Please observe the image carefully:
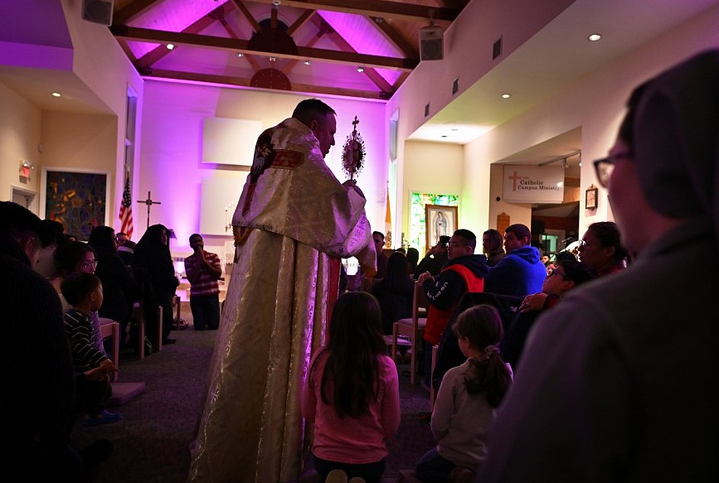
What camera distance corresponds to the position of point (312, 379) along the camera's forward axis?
2447 millimetres

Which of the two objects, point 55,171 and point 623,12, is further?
point 55,171

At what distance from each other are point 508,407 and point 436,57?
931cm

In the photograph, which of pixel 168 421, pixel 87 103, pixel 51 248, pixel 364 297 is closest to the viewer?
pixel 364 297

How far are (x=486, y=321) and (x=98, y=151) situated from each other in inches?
421

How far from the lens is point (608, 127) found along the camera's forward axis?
6588 millimetres

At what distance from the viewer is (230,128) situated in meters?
13.5

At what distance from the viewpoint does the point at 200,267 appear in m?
7.88

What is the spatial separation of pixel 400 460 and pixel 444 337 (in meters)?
0.85

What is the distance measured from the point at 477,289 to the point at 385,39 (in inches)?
385

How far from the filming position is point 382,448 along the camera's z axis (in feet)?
7.99

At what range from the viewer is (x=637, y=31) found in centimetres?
580

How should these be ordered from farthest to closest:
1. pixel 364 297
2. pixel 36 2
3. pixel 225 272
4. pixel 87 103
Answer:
1. pixel 225 272
2. pixel 87 103
3. pixel 36 2
4. pixel 364 297

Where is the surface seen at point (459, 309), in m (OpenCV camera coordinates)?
(0.68, 0.46, 3.72)

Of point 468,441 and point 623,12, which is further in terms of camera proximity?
point 623,12

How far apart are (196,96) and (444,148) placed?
626 centimetres

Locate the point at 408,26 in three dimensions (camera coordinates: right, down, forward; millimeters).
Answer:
(1022, -4459, 11572)

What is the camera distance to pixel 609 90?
670 cm

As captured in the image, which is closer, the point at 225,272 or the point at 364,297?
the point at 364,297

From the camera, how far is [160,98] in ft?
44.3

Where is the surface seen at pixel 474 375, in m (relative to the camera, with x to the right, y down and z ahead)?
(0.53, 0.62, 2.50)

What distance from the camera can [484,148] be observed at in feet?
35.8

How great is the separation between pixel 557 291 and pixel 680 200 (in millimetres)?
2184
